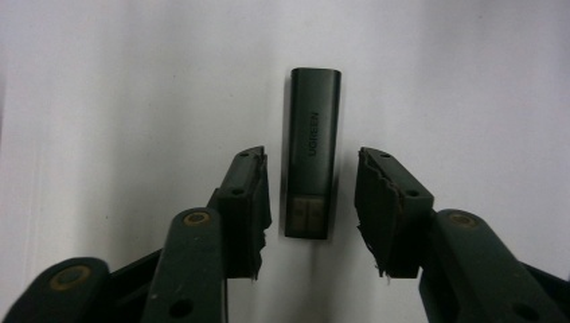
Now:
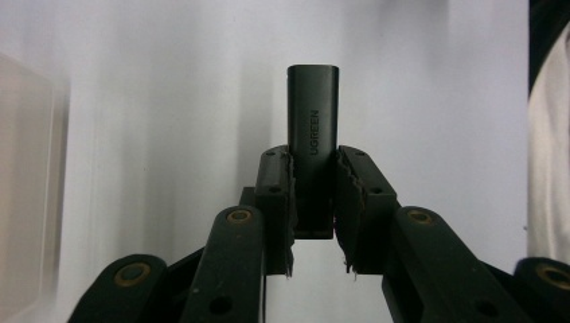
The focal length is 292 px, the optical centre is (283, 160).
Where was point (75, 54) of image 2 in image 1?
[17, 48]
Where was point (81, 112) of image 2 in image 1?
[23, 134]
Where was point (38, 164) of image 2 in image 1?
out of view
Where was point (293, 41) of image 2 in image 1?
[339, 28]
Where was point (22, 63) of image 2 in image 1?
out of view
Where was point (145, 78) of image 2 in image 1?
[116, 85]
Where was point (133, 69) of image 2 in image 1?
[99, 71]
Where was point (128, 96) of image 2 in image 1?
[90, 111]
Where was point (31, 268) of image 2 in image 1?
out of view
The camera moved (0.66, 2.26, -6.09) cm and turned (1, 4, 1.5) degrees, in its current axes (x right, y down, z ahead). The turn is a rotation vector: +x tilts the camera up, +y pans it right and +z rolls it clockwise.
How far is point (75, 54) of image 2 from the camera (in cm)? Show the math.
Match in image 1: (17, 48)
Lens distortion: small
Without the rotation = (17, 48) rotated by (-1, -4, -1.5) degrees = (-24, 54)
Disparity in x = -24 - 75 = -99 px
Pixels from centre = -24 - 283 = -307 px
Depth = (focal length · move right - pixels from centre · move ahead) / disparity = (292 · 0.66 - (-307) · (-6.09)) / (-99) = (192.72 - 1869.63) / (-99) = -1676.91 / (-99) = 16.9 cm
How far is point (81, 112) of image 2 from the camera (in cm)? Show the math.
Match in image 1: (23, 134)
Lens distortion: small
Without the rotation = (23, 134) rotated by (-1, -4, -1.5) degrees = (-16, 145)
Disparity in x = -16 - 81 = -97 px
Pixels from centre = -16 - 283 = -299 px
Depth = (focal length · move right - pixels from centre · move ahead) / disparity = (292 · 0.66 - (-299) · (-6.09)) / (-97) = (192.72 - 1820.91) / (-97) = -1628.19 / (-97) = 16.8 cm
